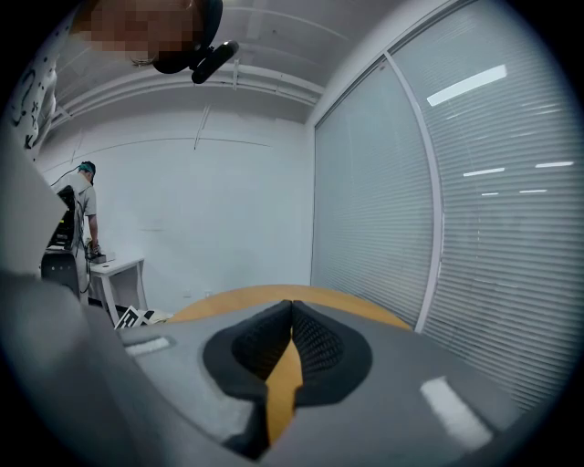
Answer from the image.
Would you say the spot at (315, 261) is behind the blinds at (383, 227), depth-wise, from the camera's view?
Yes.
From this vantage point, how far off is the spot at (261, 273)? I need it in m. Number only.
1.53
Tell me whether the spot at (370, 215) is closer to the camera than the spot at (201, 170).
Yes.
